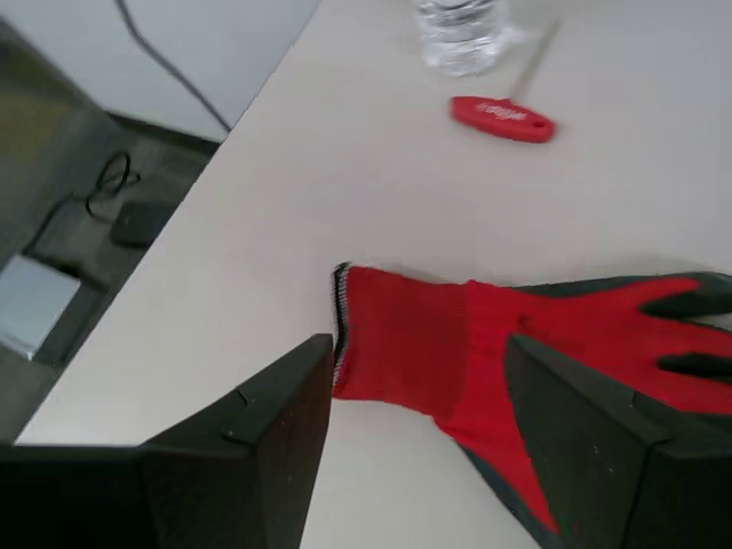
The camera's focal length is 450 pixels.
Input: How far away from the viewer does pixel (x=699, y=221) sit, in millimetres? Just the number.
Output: 254
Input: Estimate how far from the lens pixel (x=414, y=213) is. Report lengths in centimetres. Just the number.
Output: 30
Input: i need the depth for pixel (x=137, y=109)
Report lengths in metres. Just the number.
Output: 1.09
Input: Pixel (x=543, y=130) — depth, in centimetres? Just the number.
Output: 29
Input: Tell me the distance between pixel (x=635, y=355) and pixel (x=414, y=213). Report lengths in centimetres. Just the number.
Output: 15
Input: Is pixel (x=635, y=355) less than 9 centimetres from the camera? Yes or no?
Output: No.
